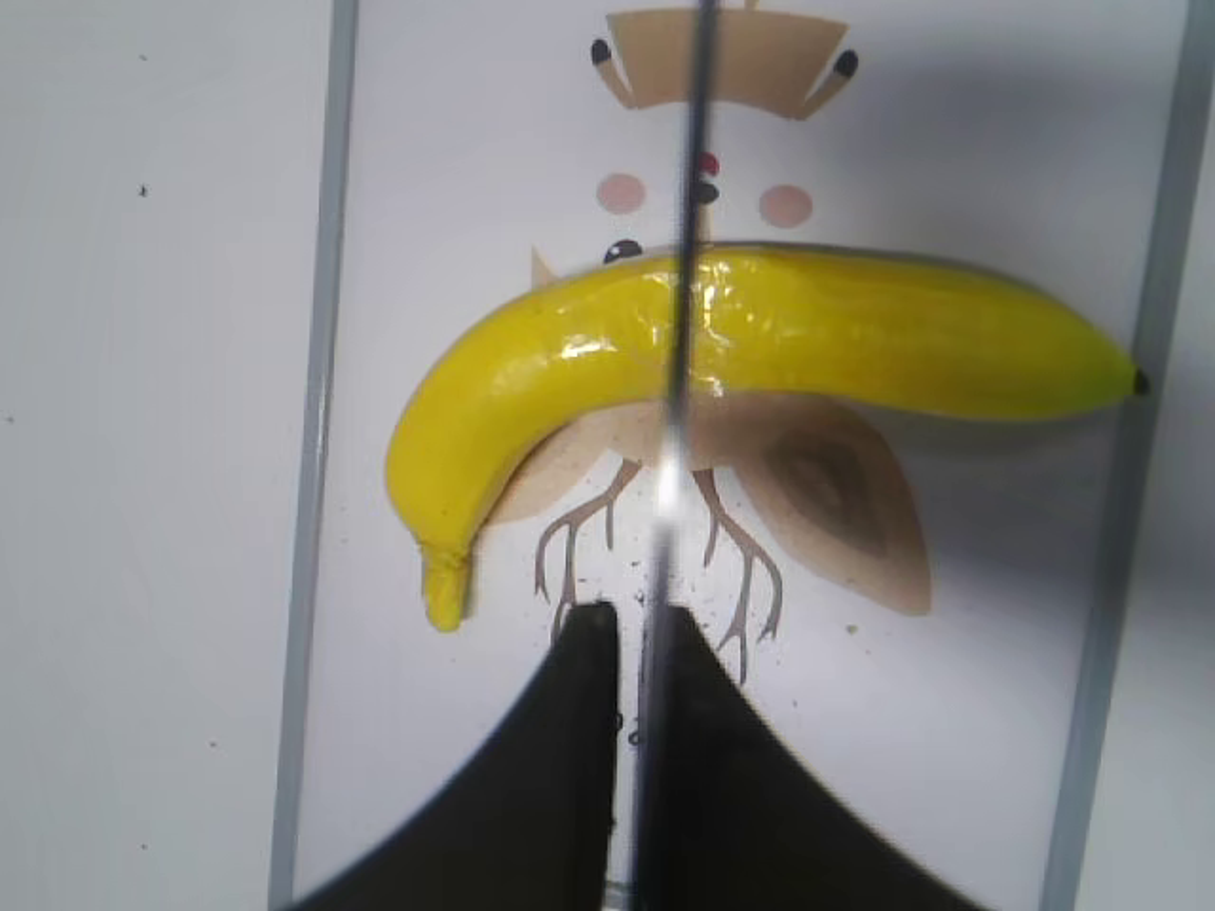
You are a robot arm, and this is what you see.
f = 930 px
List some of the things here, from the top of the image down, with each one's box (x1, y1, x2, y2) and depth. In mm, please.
1. white tray: [271, 0, 1211, 909]; 219 mm
2. yellow toy banana: [387, 245, 1145, 630]; 207 mm

